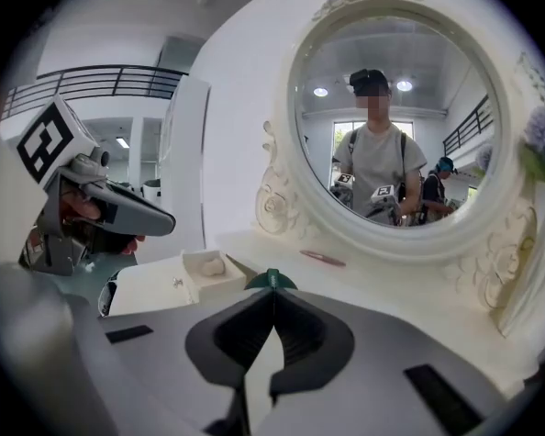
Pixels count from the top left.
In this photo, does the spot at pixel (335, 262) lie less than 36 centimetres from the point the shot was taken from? Yes.
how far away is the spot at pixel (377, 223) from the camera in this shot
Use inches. 8.6 inches from the camera.
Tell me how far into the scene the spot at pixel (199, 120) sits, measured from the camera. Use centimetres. Roughly 92.3 centimetres from the viewpoint.
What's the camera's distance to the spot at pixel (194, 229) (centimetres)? Roughly 109.8 centimetres from the viewpoint.
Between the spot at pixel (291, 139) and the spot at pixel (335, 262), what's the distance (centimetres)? Estimated: 28.5 centimetres.
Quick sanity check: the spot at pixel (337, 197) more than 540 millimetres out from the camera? No.
